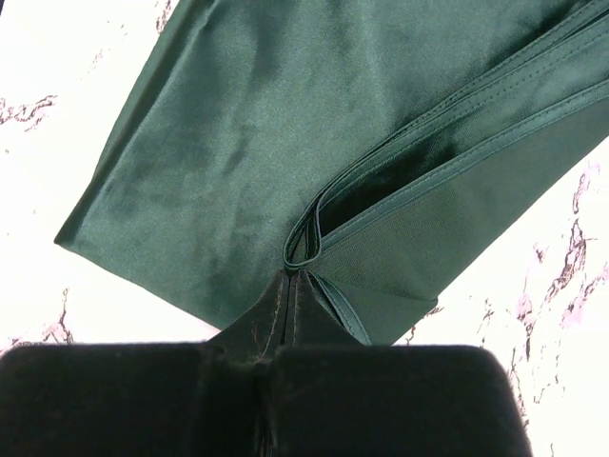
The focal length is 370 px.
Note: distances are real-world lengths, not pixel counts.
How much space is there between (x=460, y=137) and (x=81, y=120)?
0.18 metres

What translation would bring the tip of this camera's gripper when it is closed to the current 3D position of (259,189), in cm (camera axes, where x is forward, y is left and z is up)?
(3.2, 1.7, 3.9)

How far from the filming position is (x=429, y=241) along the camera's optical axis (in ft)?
0.61

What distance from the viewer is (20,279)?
0.18 m

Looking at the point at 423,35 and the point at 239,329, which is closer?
the point at 239,329

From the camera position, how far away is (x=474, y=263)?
0.647 feet

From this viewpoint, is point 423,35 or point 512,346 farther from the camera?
point 512,346

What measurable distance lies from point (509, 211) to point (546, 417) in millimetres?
122

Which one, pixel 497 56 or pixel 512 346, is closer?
pixel 497 56

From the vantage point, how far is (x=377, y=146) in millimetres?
179

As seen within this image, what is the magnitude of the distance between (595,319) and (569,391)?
44 mm

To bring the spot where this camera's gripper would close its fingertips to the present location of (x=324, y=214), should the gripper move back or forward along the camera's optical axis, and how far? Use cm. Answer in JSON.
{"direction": "forward", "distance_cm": 3.4}

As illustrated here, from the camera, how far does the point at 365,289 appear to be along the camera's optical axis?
18.8cm

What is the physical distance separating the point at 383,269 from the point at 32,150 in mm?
177

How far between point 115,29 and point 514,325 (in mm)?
251

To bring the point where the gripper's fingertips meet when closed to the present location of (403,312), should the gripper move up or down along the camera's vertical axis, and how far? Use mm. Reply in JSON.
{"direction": "down", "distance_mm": 23}

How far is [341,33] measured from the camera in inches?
6.82

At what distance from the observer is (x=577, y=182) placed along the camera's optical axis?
7.76 inches

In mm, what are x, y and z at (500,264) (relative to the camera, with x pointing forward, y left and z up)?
(198, -104, -18)

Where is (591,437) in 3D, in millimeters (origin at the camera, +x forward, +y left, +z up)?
(215, -165, -120)

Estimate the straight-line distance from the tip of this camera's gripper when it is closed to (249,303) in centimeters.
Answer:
4.9

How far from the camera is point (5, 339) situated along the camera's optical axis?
18.1cm

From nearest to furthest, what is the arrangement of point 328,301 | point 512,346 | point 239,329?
point 239,329 → point 328,301 → point 512,346

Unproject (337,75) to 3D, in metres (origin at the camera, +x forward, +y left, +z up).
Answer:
(0.177, -0.014, 0.073)

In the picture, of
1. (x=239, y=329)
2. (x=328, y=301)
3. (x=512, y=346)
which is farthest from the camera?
(x=512, y=346)

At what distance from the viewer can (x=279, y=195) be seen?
0.598 feet

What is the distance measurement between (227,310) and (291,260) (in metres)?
0.04
